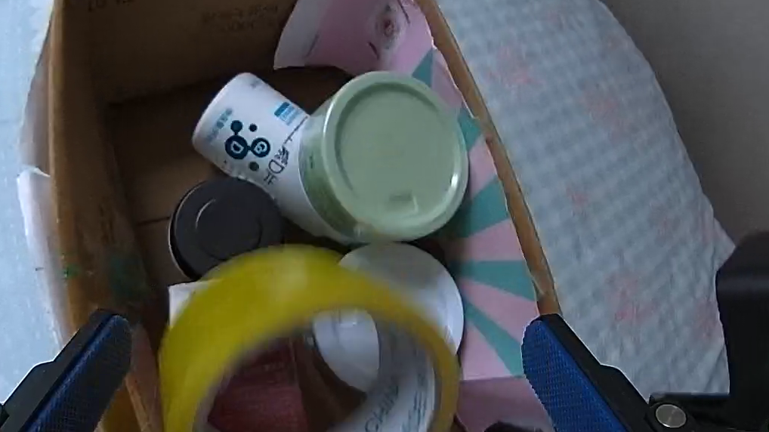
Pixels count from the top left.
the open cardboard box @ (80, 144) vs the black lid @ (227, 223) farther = black lid
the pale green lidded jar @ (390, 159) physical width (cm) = 7.3
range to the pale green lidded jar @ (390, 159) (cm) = 18.6
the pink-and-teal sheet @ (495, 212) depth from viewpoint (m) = 0.188
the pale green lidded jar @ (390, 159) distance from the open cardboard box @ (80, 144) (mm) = 128
